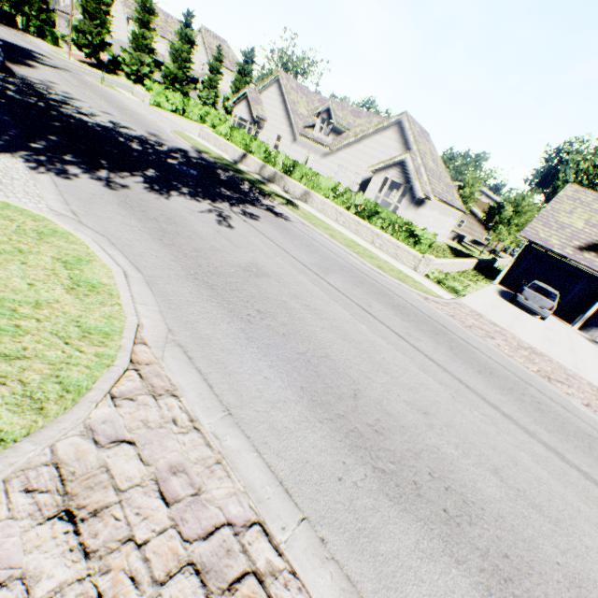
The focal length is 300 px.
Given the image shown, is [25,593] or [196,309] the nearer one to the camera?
[25,593]

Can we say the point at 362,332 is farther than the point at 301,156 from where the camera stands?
No

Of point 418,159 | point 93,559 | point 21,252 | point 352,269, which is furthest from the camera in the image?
point 418,159

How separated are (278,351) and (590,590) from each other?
4.81 m

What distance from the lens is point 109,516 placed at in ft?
7.68

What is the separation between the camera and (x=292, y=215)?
13828mm

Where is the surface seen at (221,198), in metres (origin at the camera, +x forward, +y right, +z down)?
(11.50, -2.96, -3.86)

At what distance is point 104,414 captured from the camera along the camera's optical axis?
117 inches

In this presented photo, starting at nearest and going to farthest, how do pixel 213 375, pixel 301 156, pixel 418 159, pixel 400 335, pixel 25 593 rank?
pixel 25 593, pixel 213 375, pixel 400 335, pixel 418 159, pixel 301 156

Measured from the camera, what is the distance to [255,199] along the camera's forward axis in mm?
13688

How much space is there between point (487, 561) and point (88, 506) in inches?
160

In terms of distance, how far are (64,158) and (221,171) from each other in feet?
28.1

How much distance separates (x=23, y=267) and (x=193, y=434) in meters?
3.42

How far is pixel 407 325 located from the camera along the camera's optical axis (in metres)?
8.18

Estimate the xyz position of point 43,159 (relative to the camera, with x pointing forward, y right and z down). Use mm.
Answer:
(7758, -6631, -3624)

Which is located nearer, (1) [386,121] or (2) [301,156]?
(1) [386,121]

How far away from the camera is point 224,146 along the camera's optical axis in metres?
21.7

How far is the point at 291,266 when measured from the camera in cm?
843

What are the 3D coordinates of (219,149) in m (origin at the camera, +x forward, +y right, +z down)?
(22.14, -5.92, -11.10)

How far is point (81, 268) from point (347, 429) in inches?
183

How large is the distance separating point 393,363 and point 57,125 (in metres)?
13.9

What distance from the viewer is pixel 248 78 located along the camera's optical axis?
52281 millimetres

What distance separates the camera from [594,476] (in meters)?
5.64
